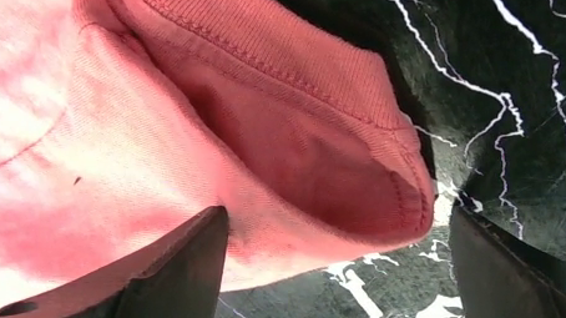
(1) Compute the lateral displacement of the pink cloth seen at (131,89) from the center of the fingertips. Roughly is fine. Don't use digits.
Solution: left by six centimetres
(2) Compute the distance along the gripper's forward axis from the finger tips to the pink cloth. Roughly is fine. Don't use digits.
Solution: two centimetres
